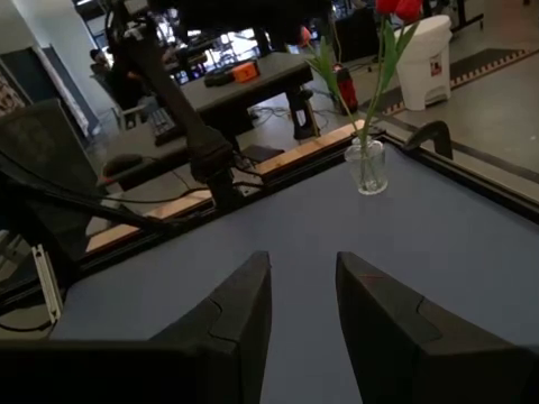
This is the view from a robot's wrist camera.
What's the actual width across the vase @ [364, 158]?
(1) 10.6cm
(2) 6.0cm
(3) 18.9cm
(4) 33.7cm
2
